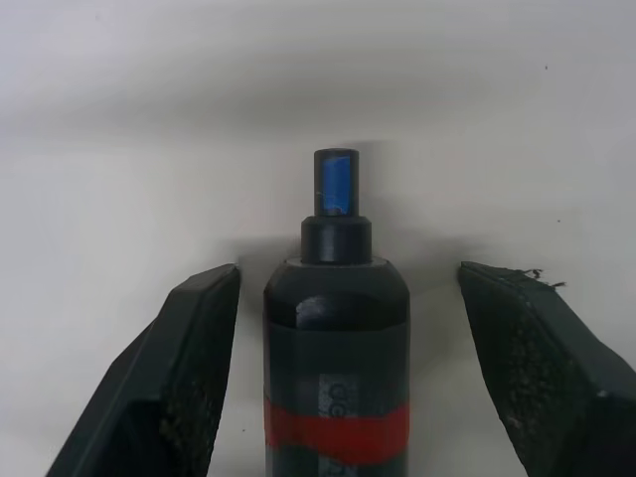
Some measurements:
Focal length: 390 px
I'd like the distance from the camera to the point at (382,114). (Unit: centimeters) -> 10.3cm
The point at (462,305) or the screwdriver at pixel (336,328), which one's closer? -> the screwdriver at pixel (336,328)
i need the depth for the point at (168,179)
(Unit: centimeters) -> 10.6cm
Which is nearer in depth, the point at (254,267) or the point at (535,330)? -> the point at (535,330)
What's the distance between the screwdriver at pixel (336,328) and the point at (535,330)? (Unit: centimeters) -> 3.6cm
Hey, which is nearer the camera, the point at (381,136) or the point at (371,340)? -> the point at (371,340)
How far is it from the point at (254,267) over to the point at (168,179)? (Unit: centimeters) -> 3.3cm
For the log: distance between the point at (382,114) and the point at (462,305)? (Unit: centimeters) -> 5.5cm
